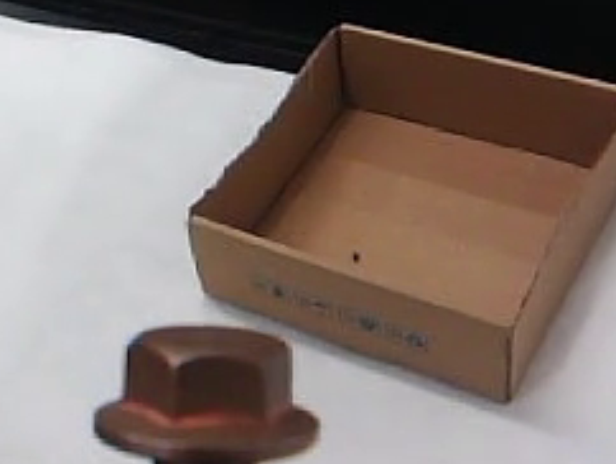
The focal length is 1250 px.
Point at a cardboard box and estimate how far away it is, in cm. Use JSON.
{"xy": [413, 215], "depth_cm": 58.5}
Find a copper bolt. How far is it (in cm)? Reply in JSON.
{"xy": [210, 411], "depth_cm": 10.6}
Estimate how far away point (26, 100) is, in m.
0.695
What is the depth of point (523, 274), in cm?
55.2
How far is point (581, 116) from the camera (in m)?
0.569
